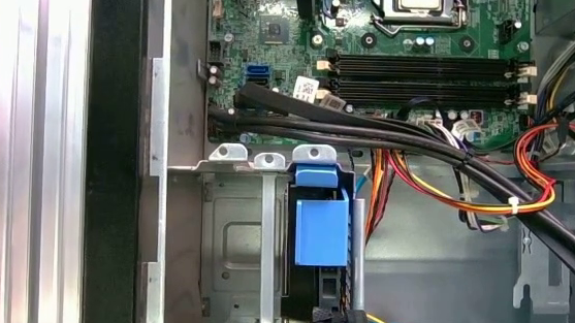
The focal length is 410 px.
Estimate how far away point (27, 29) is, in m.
0.32
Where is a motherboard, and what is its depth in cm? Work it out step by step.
Position in the image: (359, 13)
Opposite edges: (209, 30), (530, 30)
Size in the image = 530 - 209 = 321 px
True size ≈ 24.4 cm
Distance = focal length × true size / size in the image = 410 × 24.4 / 321 = 31.2 cm
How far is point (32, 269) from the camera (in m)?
0.31
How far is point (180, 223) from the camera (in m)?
0.25
